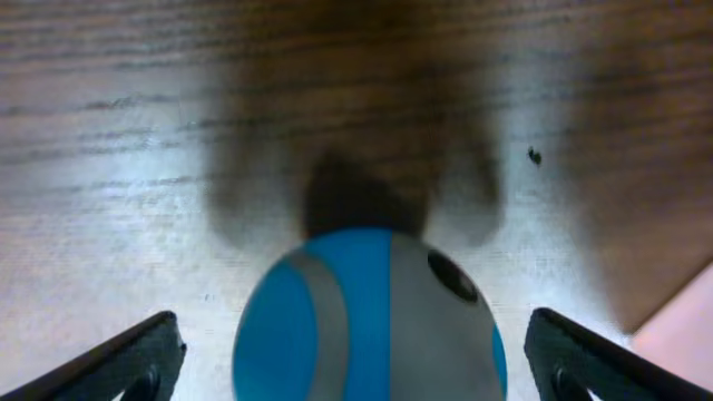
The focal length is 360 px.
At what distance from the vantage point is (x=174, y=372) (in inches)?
3.60

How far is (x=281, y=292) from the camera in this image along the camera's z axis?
7.2cm

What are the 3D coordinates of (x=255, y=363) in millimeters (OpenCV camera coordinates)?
(-19, 31, 68)

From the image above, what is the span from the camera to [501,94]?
76 mm

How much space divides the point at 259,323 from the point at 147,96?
0.053m

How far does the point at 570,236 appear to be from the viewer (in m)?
0.106

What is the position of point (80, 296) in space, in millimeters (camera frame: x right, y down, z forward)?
(-98, 34, 127)

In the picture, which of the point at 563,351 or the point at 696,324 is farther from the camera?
the point at 696,324

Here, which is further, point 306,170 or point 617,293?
point 617,293

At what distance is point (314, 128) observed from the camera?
0.081m

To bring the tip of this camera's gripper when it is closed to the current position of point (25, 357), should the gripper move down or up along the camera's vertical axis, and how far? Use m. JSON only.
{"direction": "down", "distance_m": 0.035}

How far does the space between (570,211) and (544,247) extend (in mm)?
15

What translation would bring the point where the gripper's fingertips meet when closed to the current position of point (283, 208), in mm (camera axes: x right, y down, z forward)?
(-19, -32, 3)

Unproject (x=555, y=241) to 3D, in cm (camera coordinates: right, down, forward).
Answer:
(5.8, 1.2, 10.7)

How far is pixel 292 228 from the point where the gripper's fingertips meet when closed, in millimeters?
32

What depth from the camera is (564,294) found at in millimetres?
125

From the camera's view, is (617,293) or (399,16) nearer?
(399,16)

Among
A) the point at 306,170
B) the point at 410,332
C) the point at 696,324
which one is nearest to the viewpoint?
the point at 410,332

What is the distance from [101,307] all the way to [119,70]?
100 millimetres

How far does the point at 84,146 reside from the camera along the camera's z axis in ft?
0.277

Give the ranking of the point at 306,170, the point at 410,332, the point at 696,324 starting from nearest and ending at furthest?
the point at 410,332 → the point at 306,170 → the point at 696,324

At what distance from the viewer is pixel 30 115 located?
79 mm

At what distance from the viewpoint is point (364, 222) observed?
0.331 ft

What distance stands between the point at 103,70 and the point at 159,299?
85mm

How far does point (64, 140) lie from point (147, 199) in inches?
0.87

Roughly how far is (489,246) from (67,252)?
0.129m

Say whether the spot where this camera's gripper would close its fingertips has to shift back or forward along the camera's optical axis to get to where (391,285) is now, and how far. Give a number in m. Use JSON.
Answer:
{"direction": "back", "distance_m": 0.027}
